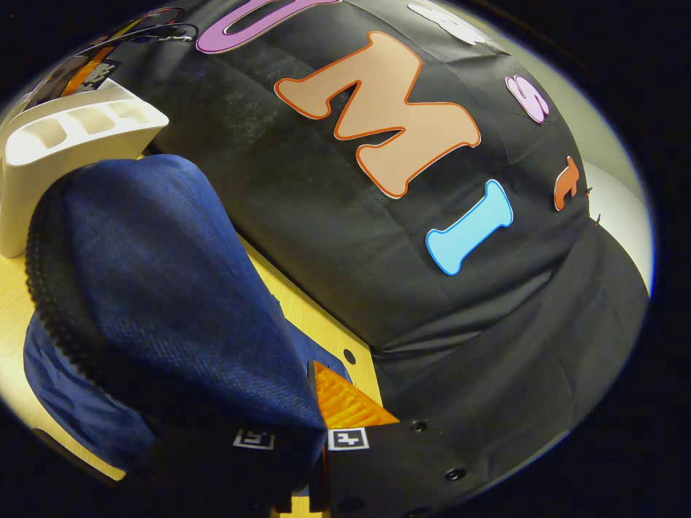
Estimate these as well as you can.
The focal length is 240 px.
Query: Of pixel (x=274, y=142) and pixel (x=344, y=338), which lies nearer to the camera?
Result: pixel (x=274, y=142)
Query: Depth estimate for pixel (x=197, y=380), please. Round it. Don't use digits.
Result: six centimetres
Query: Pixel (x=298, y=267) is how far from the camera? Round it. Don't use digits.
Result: fifty-three centimetres
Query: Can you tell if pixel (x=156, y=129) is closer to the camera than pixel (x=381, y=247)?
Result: yes
